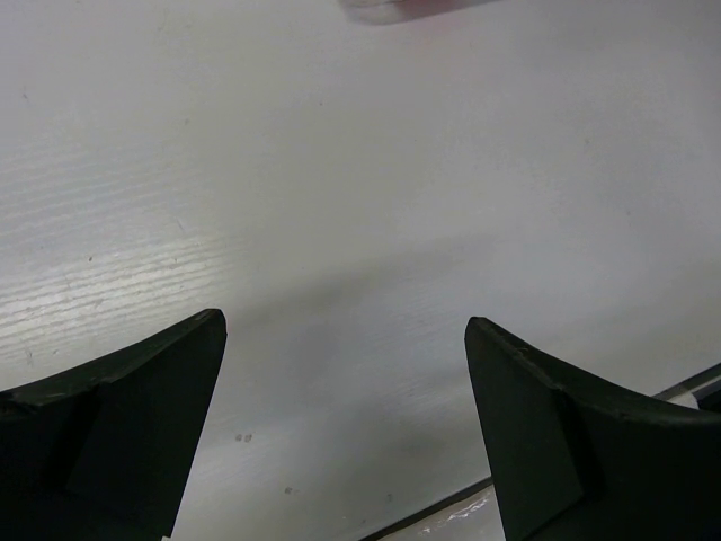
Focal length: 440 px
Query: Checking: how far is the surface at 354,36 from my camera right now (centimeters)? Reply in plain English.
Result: Roughly 27.6 cm.
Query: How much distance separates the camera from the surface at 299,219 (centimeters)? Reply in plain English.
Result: Looks like 26.1 cm.
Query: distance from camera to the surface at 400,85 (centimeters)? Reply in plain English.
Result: 28.3 cm or so.
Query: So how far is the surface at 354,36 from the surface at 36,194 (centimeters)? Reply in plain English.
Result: My estimate is 20.2 cm.
